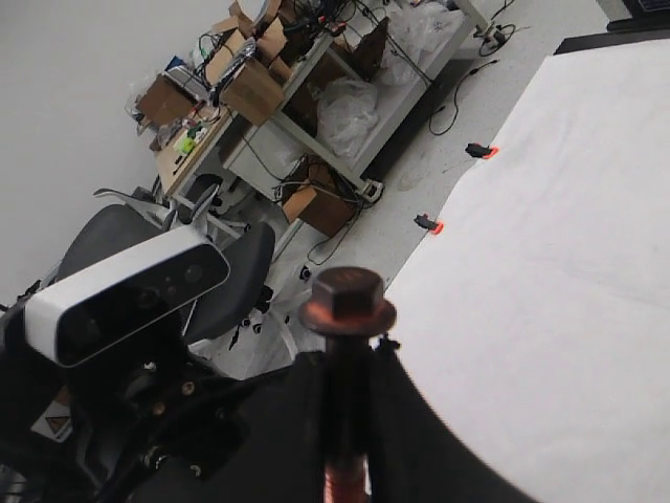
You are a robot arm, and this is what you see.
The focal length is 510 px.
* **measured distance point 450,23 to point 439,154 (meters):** 0.80
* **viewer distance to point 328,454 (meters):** 0.12
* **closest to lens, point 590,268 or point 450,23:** point 590,268
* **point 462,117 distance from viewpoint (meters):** 2.53
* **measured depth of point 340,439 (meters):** 0.11
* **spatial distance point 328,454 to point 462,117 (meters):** 2.56
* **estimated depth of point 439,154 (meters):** 2.49
